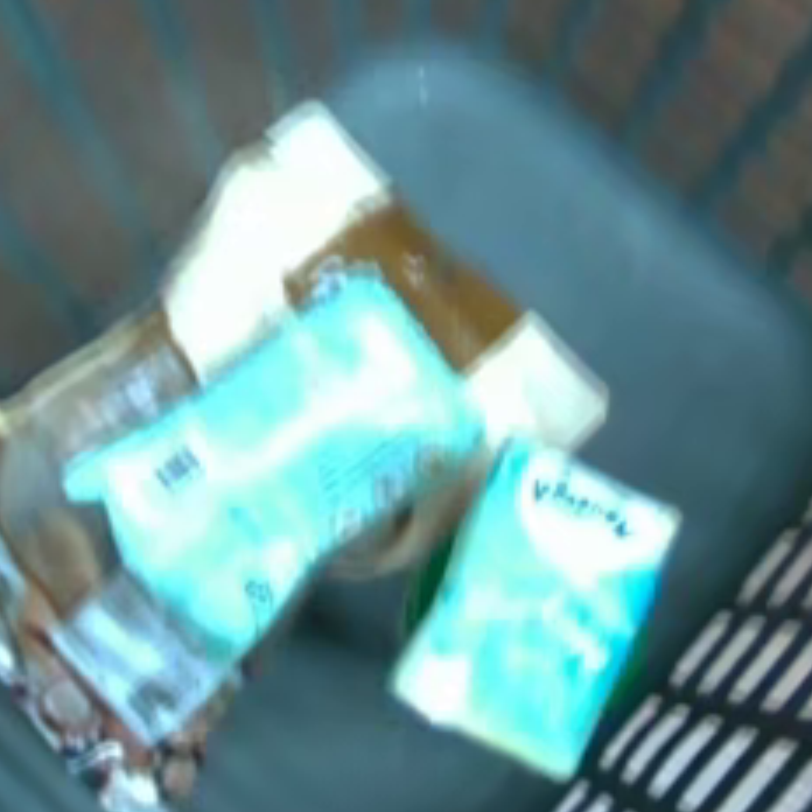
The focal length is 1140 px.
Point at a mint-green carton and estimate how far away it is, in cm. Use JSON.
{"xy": [533, 614], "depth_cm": 29.8}
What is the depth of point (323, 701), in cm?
41.3
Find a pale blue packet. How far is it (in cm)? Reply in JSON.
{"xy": [264, 467], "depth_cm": 37.5}
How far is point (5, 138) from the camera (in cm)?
30.8
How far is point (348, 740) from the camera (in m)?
0.41
